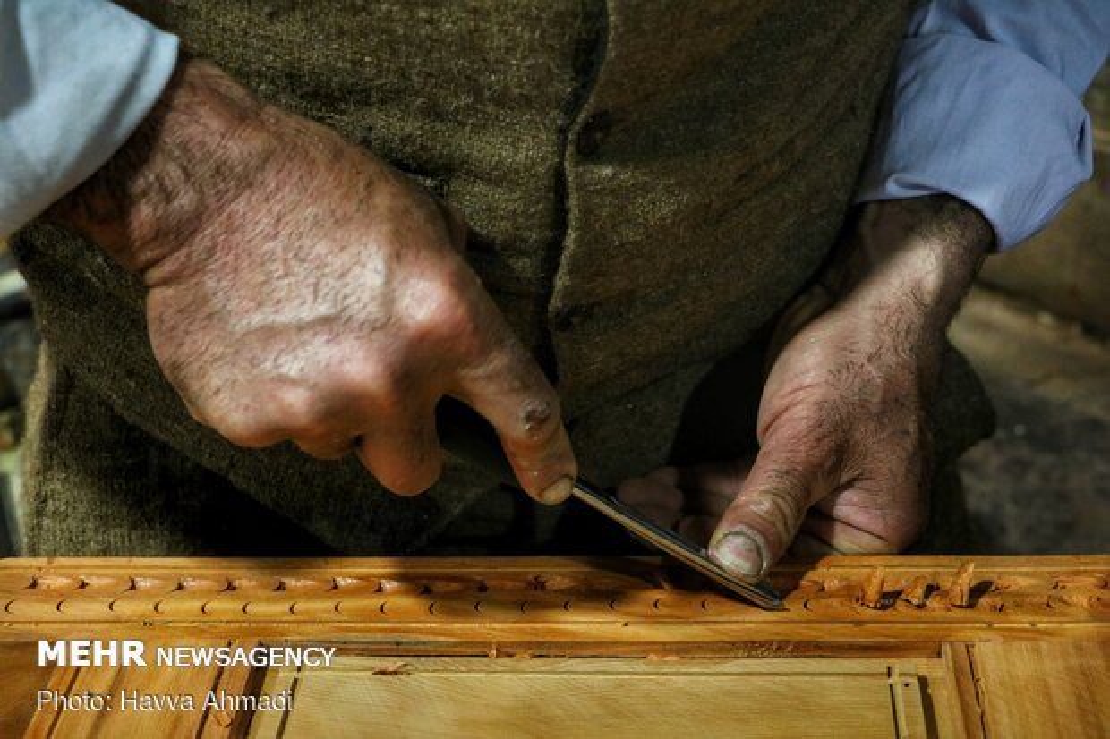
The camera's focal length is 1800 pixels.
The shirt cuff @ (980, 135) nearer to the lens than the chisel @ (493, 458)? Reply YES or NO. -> NO.
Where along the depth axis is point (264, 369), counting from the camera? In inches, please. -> About 26.1 in from the camera.
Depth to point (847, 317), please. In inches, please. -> Close to 33.5 in.
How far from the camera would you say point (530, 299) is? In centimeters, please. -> Depth: 78.5 cm.
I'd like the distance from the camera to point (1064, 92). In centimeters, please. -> I'd say 87.4 cm.
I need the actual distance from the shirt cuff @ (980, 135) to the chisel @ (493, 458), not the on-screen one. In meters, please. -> It's about 0.312 m.
